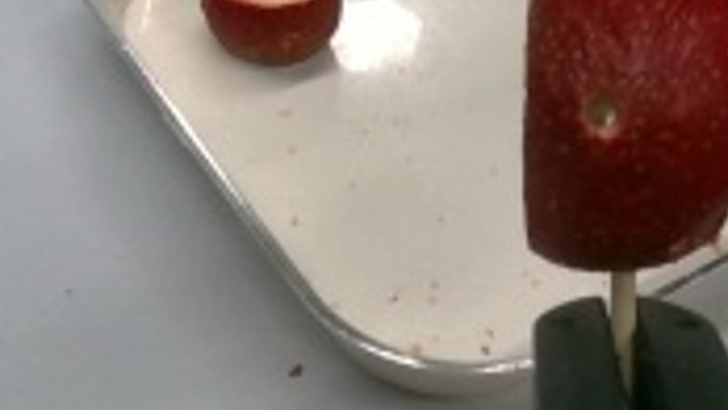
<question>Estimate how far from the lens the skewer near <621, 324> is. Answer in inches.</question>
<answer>~3.6 inches</answer>
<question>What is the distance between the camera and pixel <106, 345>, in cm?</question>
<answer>~16.3 centimeters</answer>
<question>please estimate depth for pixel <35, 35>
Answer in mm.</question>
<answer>~220 millimeters</answer>
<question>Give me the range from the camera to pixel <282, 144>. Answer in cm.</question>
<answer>~19.7 centimeters</answer>
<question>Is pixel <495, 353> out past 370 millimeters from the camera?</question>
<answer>no</answer>
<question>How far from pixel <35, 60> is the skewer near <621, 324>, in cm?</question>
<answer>~16.2 centimeters</answer>
